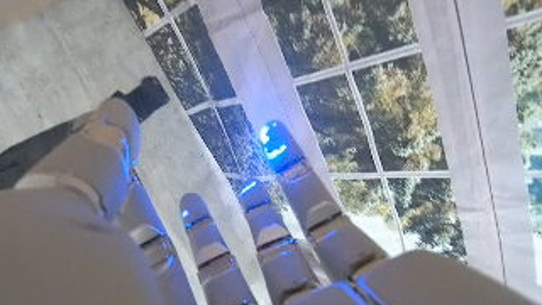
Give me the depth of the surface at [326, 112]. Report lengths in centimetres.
72 centimetres.
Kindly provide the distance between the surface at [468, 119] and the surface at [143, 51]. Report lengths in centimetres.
70 centimetres.
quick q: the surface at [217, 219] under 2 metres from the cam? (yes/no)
Yes.
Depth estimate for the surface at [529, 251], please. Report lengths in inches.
24 inches.
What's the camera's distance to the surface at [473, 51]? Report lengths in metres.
0.53 metres.
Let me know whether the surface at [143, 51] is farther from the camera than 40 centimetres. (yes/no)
Yes.
